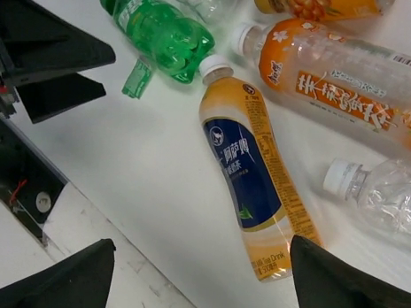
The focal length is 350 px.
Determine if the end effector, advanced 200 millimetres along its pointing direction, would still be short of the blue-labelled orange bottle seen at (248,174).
No
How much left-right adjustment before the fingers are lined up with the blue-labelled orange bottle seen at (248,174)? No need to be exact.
It's 4 centimetres to the right.
